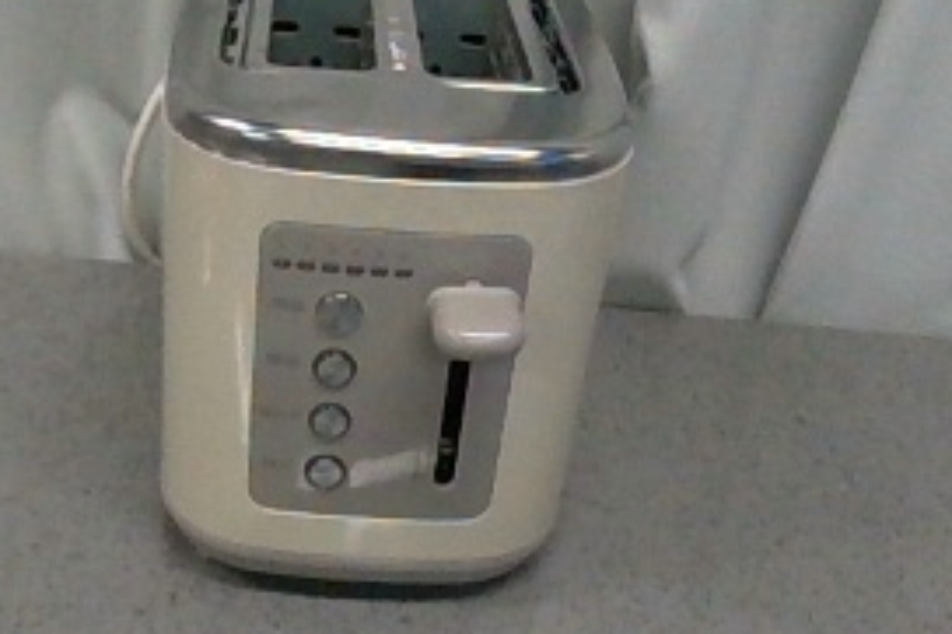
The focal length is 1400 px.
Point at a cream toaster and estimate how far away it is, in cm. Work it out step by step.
Position in the image: (393, 141)
Endpoints: (164, 245), (608, 263)
Span in the image = sqrt((608 - 164)**2 + (263 - 245)**2) = 444 px
Real span ~ 14.4 cm
Distance from the camera = focal length * real span / span in the image = 1400 * 14.4 / 444 = 45.4 cm
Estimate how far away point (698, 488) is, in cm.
59.7
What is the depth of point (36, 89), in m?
0.696
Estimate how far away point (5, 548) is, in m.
0.535
